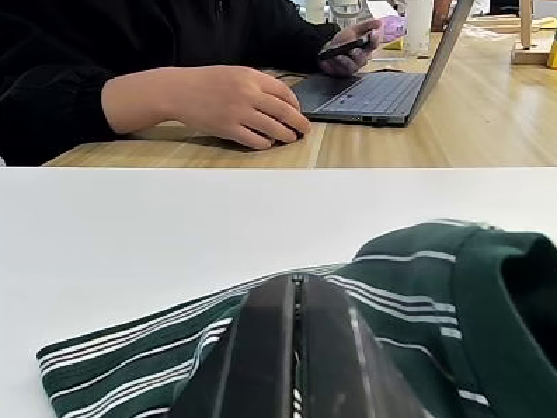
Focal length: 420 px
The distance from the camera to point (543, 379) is 3.8 inches.
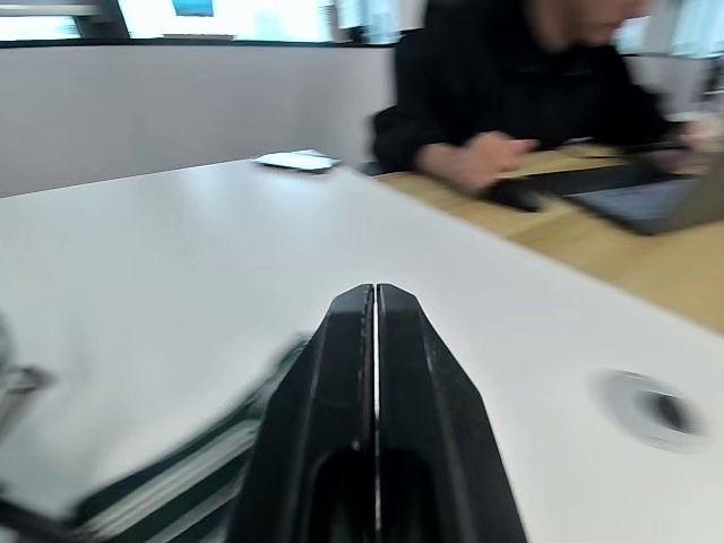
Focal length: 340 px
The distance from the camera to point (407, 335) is 2.7 inches.
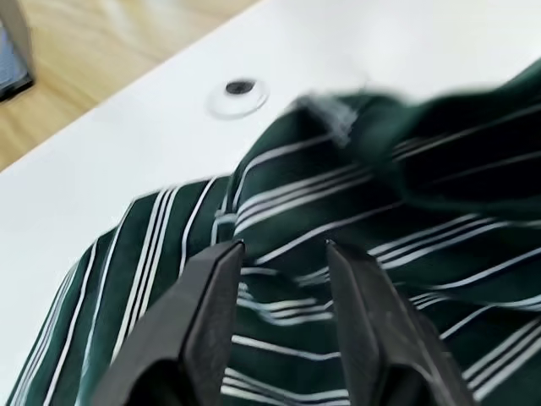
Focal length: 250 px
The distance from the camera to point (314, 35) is 11.0 inches.
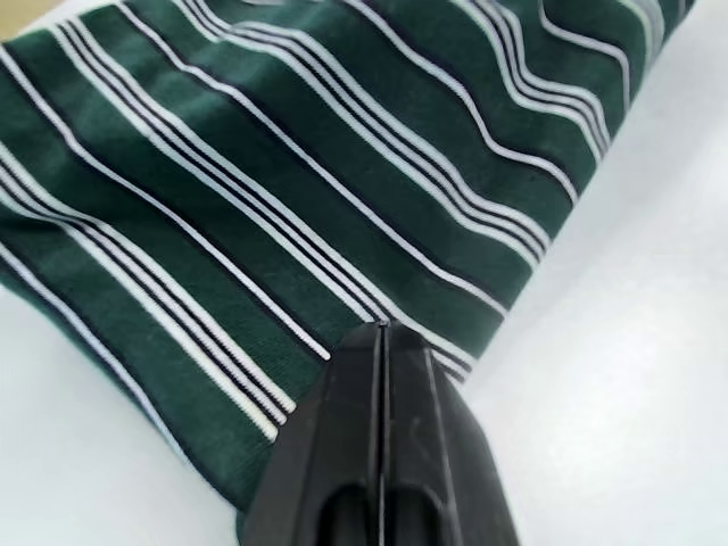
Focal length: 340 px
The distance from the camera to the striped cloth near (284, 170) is 4.3 inches.
